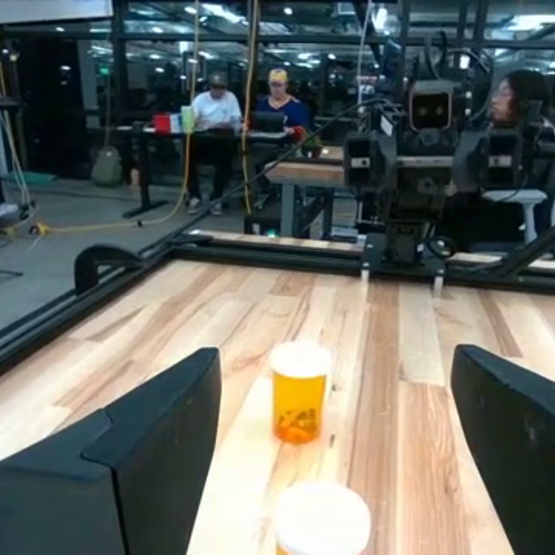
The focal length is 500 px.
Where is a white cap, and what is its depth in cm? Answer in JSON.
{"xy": [321, 517], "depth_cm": 23.0}
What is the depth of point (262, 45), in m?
3.96
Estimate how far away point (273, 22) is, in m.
3.93
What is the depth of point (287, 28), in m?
3.93
